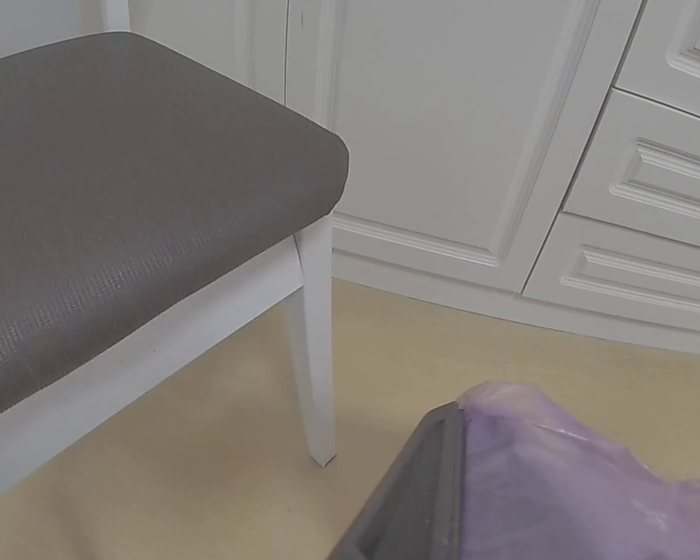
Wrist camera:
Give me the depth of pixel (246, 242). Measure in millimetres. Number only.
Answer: 172
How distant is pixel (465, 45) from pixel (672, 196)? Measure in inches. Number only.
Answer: 13.5
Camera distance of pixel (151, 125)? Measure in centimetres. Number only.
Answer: 20.6
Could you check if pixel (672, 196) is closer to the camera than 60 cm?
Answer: yes
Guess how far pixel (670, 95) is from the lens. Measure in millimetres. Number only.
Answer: 321
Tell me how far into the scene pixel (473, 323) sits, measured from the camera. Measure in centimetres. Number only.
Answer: 67.7
